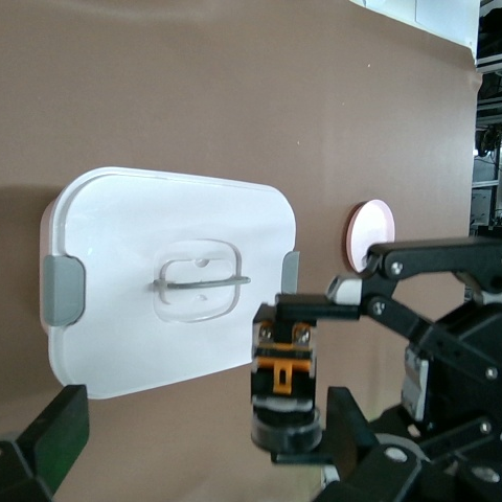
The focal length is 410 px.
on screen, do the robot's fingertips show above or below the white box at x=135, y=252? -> below
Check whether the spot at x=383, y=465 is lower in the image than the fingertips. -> yes
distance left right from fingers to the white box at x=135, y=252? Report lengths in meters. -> 0.090 meters left
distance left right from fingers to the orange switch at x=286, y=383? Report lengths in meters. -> 0.034 meters right
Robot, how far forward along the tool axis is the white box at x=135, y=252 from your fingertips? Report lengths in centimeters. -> 25.7 centimeters
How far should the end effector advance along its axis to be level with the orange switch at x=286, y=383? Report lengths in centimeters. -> 1.2 centimeters
